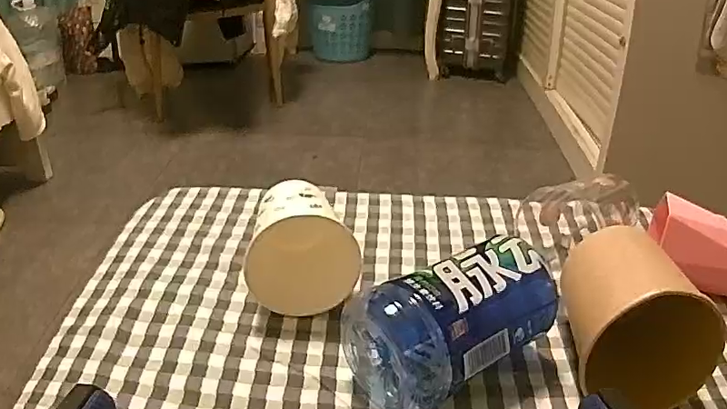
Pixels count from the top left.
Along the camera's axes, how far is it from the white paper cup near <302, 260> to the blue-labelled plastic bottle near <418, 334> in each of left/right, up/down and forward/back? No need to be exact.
6 centimeters to the right / 3 centimeters down / 8 centimeters back

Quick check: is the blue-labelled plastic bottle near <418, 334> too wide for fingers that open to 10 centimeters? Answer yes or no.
no

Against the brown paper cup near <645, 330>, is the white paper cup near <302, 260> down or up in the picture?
up

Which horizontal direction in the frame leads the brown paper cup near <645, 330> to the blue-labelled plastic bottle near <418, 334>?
left

